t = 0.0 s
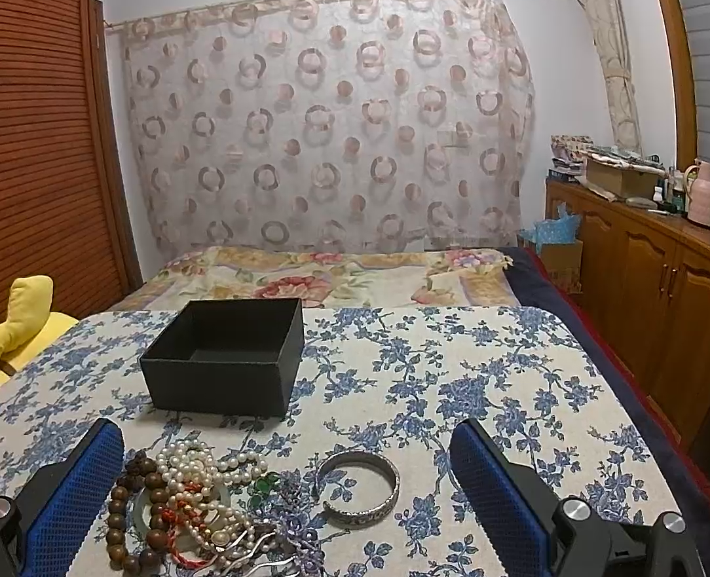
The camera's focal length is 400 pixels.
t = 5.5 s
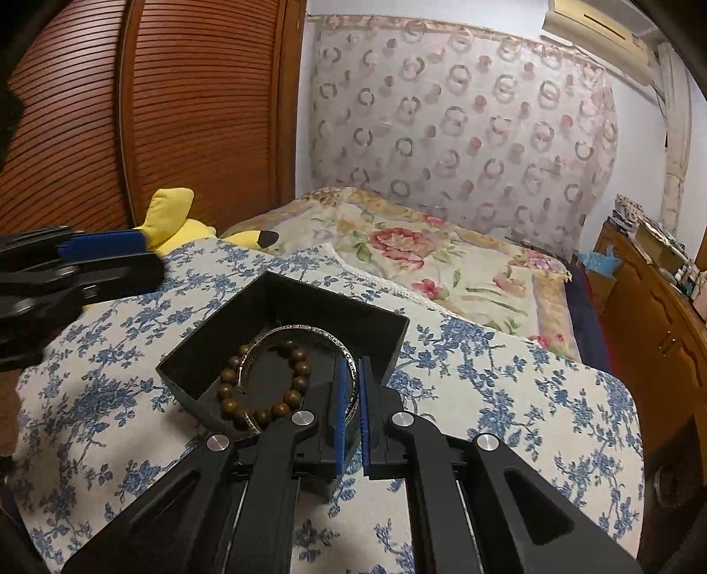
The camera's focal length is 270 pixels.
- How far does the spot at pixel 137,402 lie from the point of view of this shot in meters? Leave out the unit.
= 0.17
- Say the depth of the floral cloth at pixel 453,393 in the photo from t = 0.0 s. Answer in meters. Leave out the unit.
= 0.35
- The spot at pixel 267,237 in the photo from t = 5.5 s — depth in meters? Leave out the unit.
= 0.67
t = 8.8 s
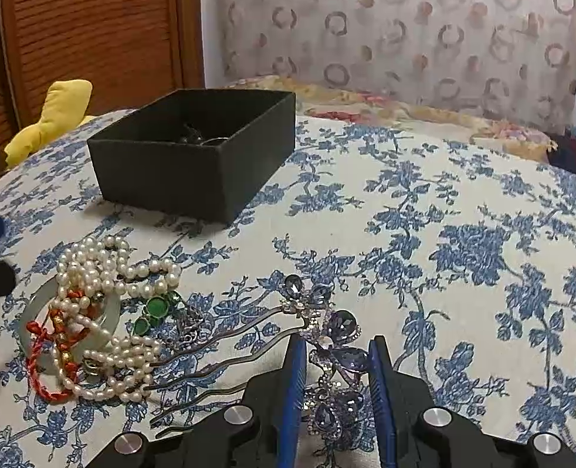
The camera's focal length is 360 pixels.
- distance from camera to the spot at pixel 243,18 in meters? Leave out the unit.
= 1.99
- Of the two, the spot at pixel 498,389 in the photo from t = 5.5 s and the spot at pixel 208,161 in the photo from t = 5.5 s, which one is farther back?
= spot at pixel 208,161 in the photo from t = 5.5 s
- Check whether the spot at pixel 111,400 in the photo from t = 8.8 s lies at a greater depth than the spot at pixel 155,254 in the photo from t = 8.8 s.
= No.
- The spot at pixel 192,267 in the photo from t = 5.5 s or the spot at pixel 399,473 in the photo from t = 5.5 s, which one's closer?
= spot at pixel 399,473 in the photo from t = 5.5 s
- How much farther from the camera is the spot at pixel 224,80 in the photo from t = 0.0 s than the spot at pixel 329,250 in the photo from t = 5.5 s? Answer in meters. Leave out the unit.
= 1.10
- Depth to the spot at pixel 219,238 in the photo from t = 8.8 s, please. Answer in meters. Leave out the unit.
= 0.23
